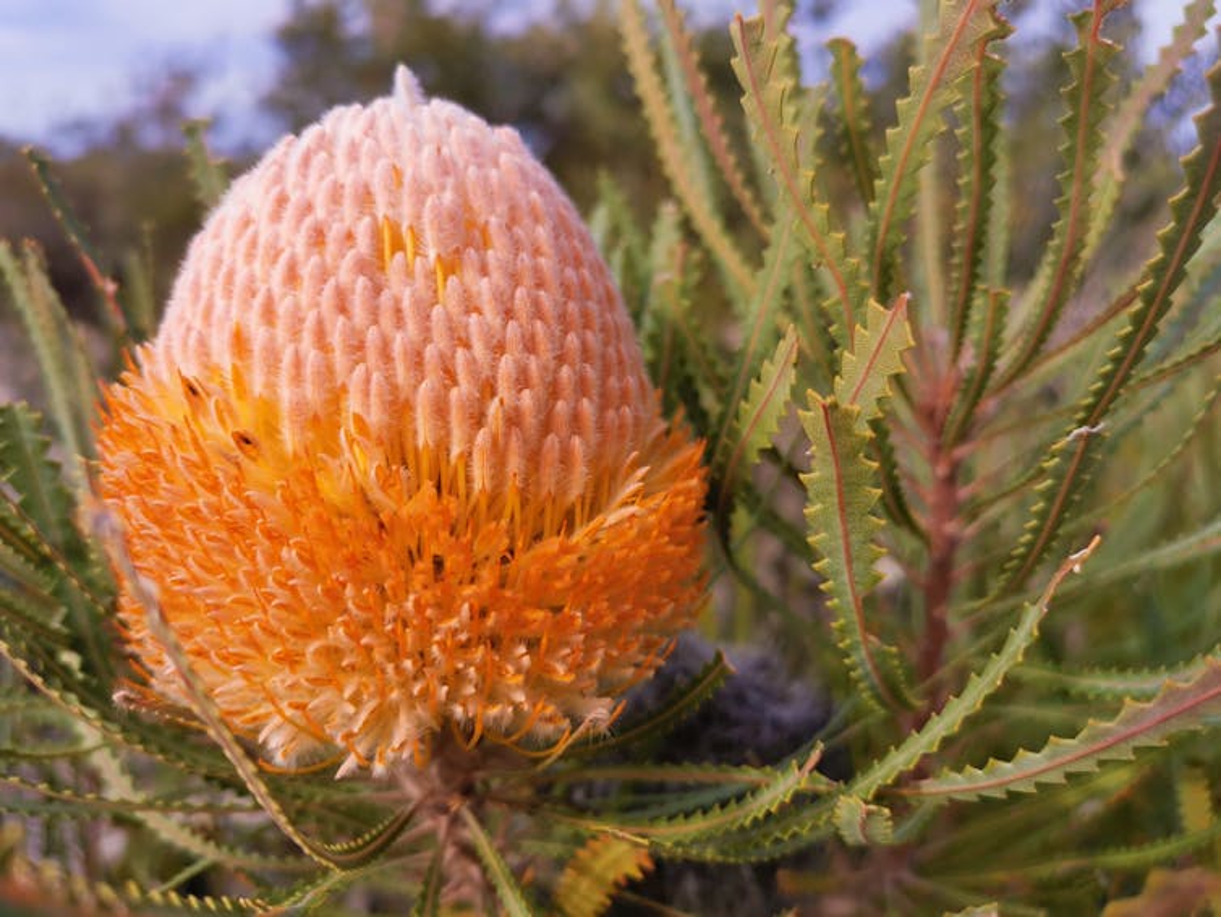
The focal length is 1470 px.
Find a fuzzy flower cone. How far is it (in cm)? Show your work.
Location: (399, 454)
Opposite edges: (360, 109), (428, 755)
Size in the image = √((428 - 360)² + (755 - 109)²) = 650 px
True size ≈ 11.2 cm
Depth = focal length · true size / size in the image = 1470 · 11.2 / 650 = 25.3 cm
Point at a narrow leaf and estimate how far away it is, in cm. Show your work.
Location: (786, 151)
Opposite edges: (740, 18), (850, 332)
Size in the image = √((850 - 740)² + (332 - 18)²) = 333 px
True size ≈ 5.6 cm
Depth = focal length · true size / size in the image = 1470 · 5.6 / 333 = 24.7 cm
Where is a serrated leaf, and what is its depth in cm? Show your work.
Location: (846, 535)
Opposite edges: (829, 399), (875, 703)
Size in the image = √((875 - 829)² + (703 - 399)²) = 307 px
True size ≈ 5.0 cm
Depth = focal length · true size / size in the image = 1470 · 5.0 / 307 = 23.9 cm
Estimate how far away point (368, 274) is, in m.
0.25
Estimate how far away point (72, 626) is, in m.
0.30
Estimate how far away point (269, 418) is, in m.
0.26
